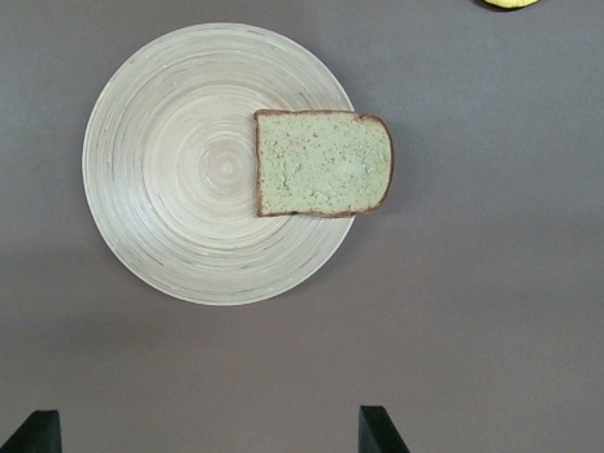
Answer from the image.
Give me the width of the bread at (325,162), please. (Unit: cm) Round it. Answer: 14 centimetres
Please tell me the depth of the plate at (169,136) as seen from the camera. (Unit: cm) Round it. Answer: 56 centimetres
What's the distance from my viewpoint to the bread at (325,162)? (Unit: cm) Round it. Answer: 52 centimetres
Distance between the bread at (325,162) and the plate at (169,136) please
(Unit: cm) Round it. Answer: 17 centimetres
